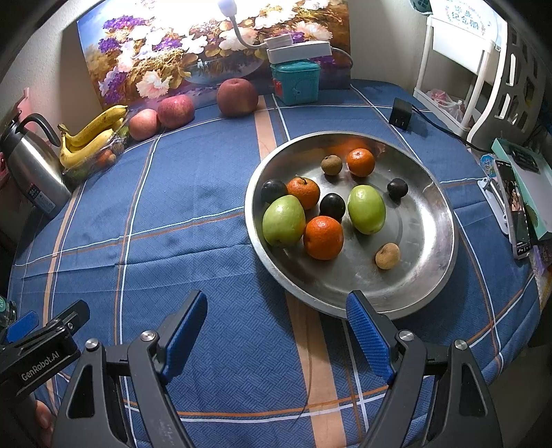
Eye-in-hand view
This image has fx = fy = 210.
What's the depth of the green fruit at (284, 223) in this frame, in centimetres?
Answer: 18.0 centimetres
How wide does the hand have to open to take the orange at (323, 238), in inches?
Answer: 1.4 inches
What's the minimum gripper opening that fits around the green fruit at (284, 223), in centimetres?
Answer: 3.8 centimetres
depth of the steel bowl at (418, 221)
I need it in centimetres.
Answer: 21.1 centimetres
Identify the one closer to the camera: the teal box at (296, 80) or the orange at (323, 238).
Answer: the orange
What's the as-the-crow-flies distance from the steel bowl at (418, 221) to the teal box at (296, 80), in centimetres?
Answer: 31.2 centimetres
